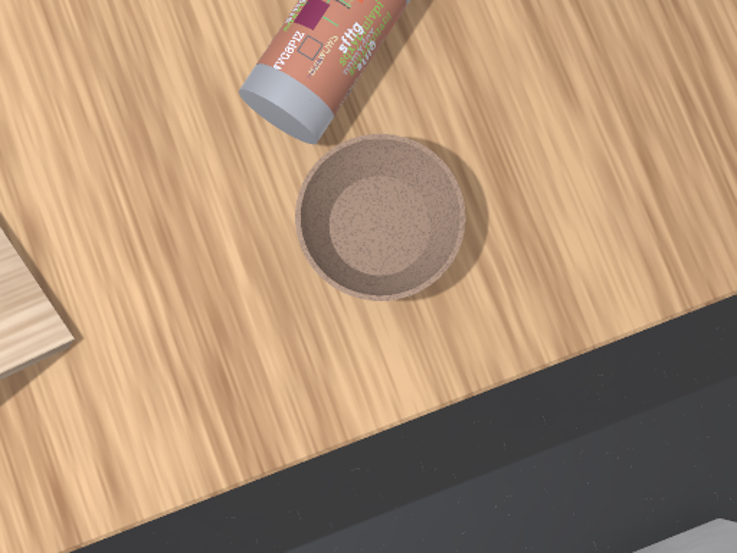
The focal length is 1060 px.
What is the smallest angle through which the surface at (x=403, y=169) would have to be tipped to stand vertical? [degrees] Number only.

33

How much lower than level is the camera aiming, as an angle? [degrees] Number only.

82

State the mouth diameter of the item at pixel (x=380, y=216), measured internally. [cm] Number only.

8

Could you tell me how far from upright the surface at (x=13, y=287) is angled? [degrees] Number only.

50

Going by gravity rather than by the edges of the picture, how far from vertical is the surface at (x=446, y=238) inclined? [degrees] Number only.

29

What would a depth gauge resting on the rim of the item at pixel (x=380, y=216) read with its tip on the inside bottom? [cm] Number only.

2

